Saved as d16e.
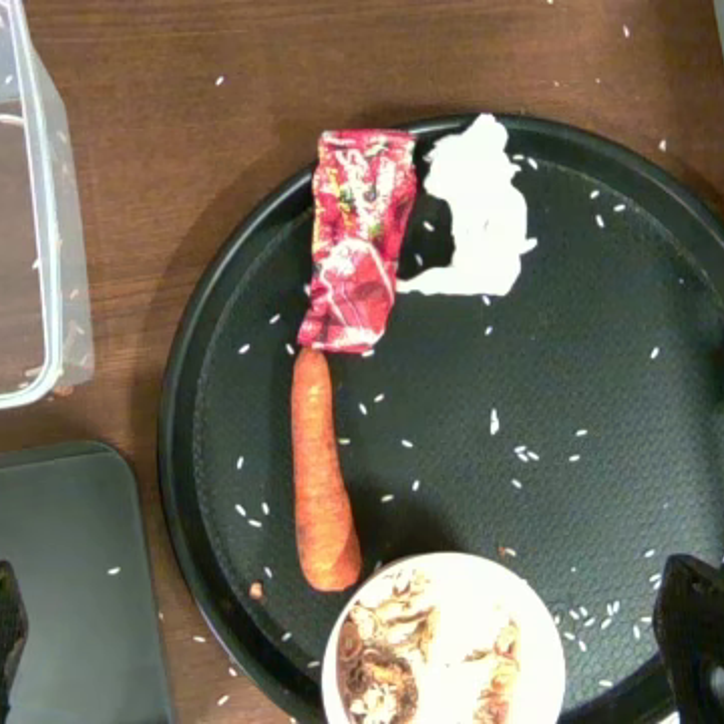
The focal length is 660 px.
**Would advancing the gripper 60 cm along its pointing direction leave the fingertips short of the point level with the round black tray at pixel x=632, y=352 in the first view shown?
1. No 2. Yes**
1.

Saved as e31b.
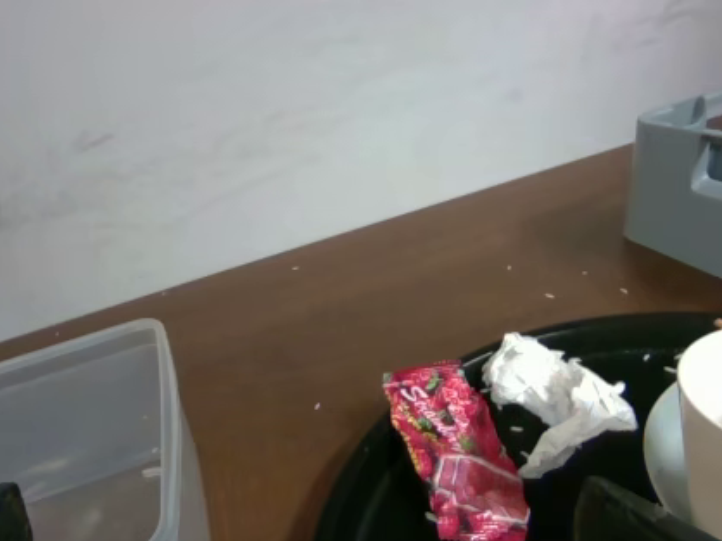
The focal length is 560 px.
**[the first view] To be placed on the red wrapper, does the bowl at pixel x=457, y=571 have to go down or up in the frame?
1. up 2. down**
1.

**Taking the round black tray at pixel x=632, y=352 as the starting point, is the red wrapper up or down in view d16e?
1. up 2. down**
1.

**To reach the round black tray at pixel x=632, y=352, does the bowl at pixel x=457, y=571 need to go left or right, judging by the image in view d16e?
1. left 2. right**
2.

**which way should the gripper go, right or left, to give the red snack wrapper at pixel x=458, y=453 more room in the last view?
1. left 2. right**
1.

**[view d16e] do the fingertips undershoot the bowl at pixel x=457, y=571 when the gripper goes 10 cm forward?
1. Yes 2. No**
1.

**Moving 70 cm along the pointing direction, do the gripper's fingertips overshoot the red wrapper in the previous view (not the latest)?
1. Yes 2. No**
1.

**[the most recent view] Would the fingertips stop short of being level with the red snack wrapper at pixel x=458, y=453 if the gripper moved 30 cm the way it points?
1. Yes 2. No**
2.

